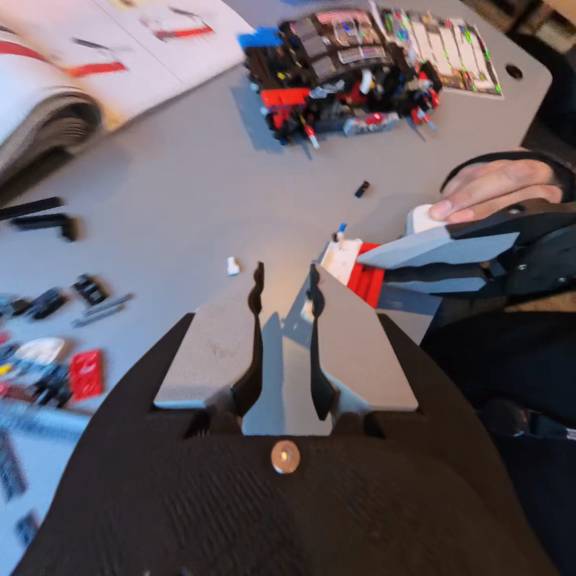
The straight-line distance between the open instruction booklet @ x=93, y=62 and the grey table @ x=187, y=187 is six inches.
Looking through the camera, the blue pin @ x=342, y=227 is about nine inches away.
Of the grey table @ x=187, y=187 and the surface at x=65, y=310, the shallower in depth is the surface at x=65, y=310.
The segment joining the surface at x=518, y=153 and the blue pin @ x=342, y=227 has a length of six inches.
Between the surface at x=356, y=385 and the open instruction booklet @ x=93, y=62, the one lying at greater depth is the open instruction booklet @ x=93, y=62.
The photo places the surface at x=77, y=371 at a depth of seven inches.
